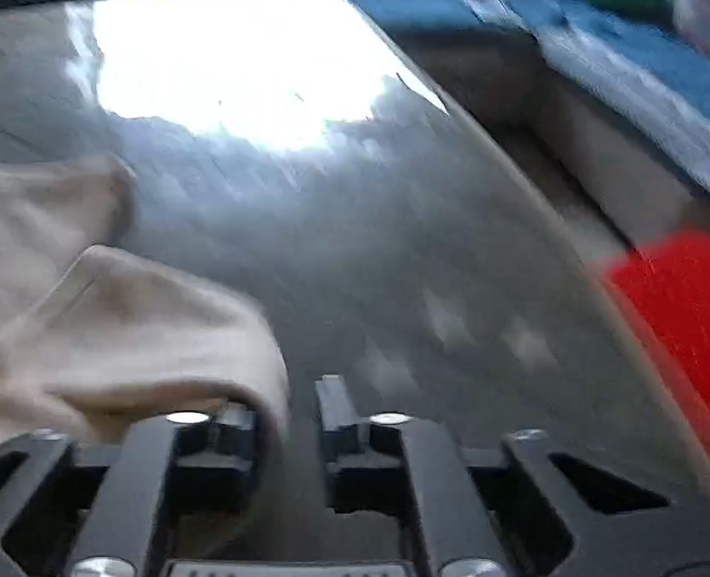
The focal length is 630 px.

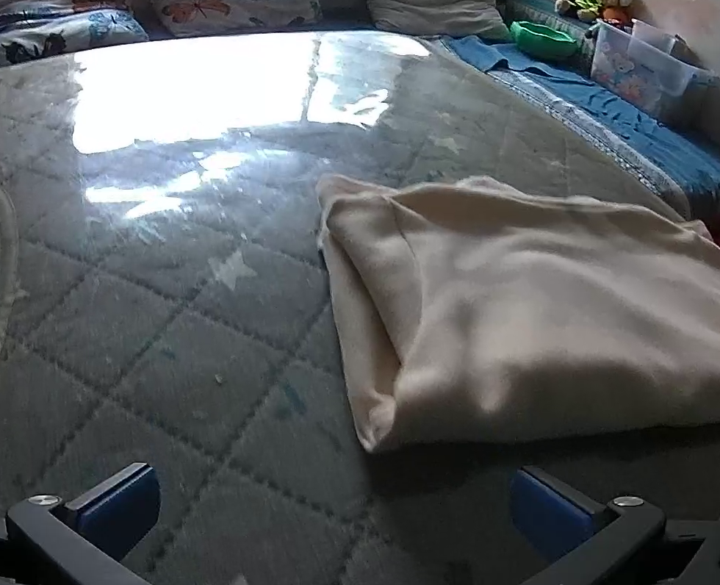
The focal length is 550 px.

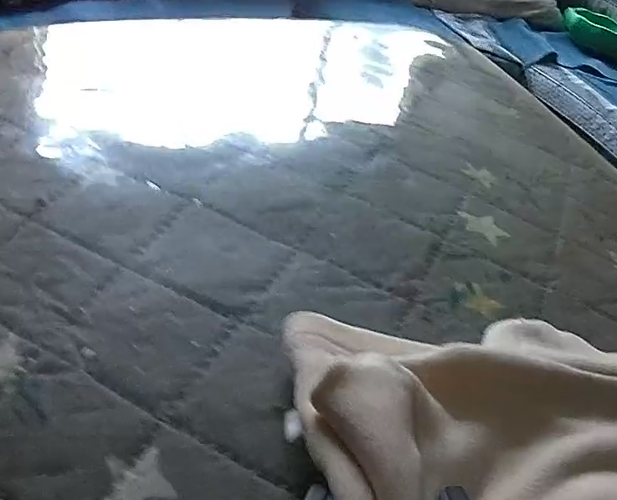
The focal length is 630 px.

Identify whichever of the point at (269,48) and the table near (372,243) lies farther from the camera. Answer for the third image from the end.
Depth comparison of the point at (269,48) and the table near (372,243): the farther is the point at (269,48).
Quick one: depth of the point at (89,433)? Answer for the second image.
The point at (89,433) is at a depth of 16.6 cm.
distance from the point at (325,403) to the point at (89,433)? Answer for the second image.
As the crow flies, the point at (325,403) to the point at (89,433) is 8.6 cm.
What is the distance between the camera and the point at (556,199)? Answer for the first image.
From the lens, the point at (556,199) is about 152.8 cm away.
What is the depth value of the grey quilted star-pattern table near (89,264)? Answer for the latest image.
The distance between the lens and the grey quilted star-pattern table near (89,264) is 24.0 cm.
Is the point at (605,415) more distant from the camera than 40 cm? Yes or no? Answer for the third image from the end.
no
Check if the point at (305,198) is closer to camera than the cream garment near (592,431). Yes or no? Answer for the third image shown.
no
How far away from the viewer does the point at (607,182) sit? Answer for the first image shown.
The point at (607,182) is at a depth of 143.1 cm.
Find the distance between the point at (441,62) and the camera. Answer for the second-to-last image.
From the lens, the point at (441,62) is about 55.3 cm away.
